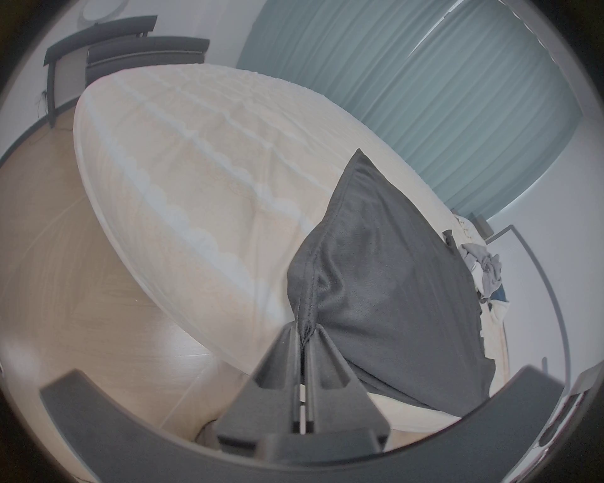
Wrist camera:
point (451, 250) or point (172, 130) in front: point (172, 130)
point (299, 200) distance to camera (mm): 167
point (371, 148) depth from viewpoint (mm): 539
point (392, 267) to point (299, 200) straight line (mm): 139
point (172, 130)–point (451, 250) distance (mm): 648
